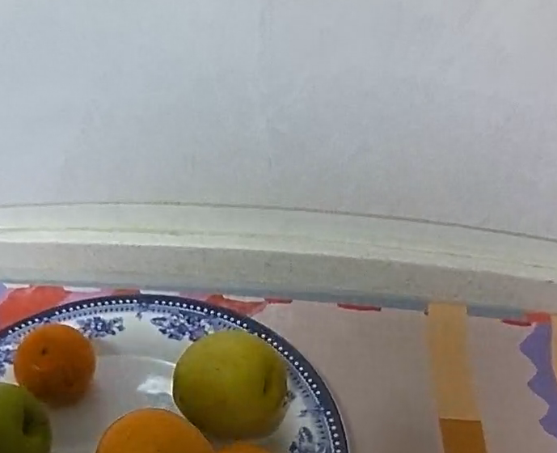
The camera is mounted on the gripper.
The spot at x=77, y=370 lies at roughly 21 centimeters from the camera.
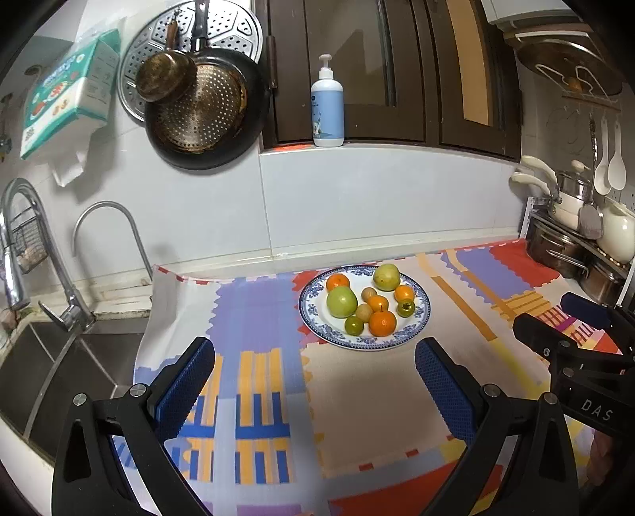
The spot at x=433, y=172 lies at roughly 43 centimeters from the camera.
